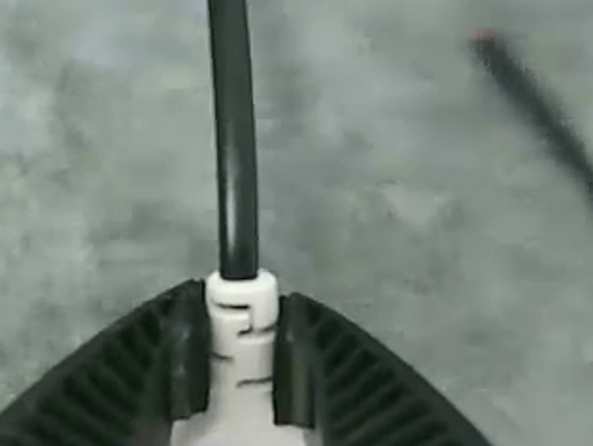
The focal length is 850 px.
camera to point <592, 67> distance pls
Approximately 15.6 cm.
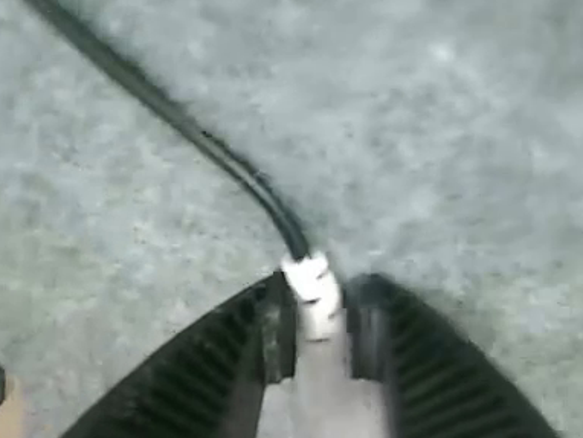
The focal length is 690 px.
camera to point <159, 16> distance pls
Approximately 10.0 cm.
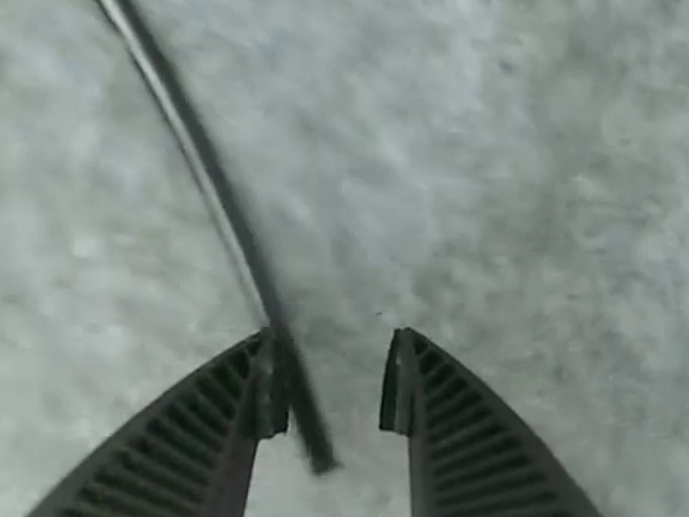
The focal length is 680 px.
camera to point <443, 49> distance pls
Approximately 14.3 cm.
